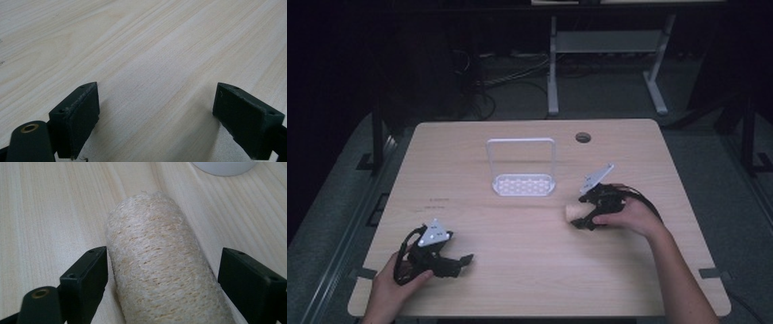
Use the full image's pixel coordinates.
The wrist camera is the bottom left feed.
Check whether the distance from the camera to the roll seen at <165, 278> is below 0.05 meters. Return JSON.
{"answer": false}
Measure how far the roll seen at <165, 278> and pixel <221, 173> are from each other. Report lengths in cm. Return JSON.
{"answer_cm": 11.7}
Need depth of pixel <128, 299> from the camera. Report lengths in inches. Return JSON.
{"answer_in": 2.8}
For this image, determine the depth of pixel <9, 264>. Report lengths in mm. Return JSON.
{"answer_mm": 121}
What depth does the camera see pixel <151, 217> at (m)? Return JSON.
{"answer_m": 0.076}
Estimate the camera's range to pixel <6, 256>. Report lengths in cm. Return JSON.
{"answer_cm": 12.3}
